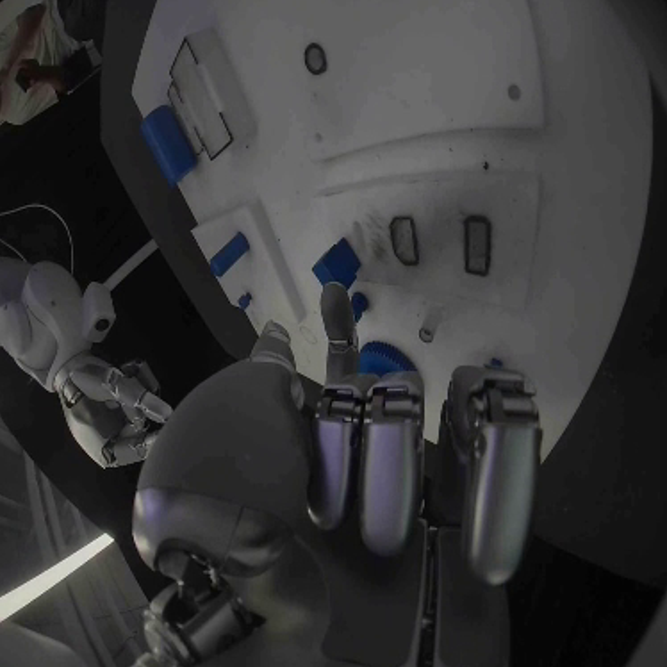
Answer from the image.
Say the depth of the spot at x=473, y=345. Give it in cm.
12.9
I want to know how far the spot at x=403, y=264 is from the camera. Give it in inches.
4.9
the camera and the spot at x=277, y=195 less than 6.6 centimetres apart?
No.
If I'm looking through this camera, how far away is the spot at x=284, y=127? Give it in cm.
12.0
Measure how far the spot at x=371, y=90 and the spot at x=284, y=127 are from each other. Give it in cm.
6.2
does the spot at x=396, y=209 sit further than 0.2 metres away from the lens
No.
